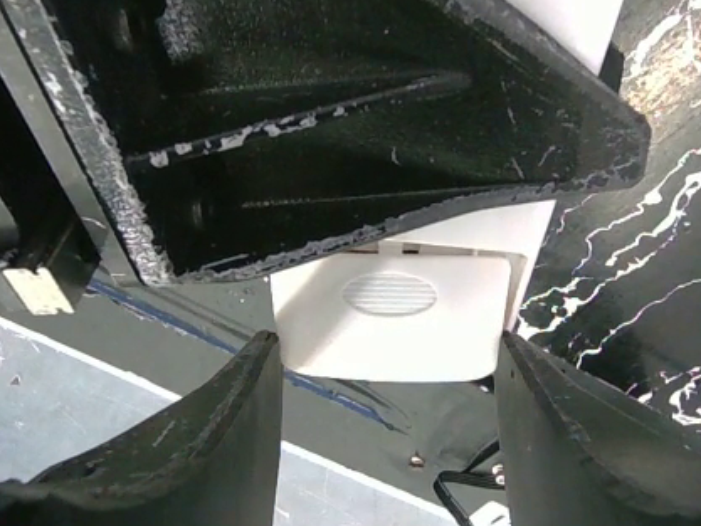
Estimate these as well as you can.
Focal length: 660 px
i need the depth for the point at (217, 145)
I need it in centimetres.
Depth: 9.3 cm.
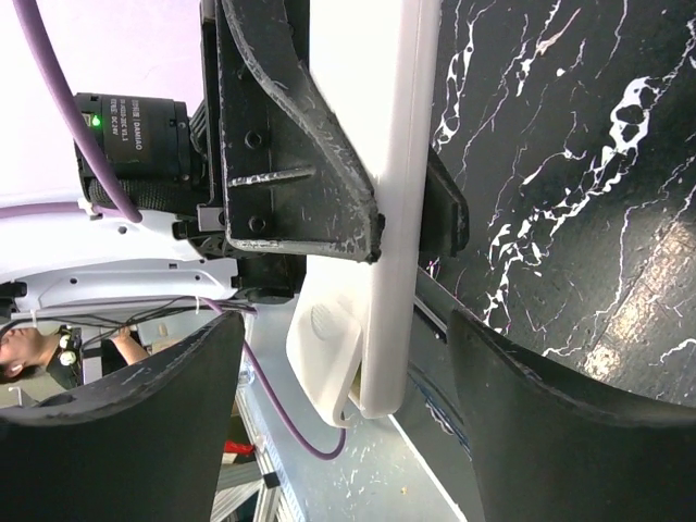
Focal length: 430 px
i need the depth for the point at (516, 363)
I need it in centimetres.
Depth: 9.5 cm.
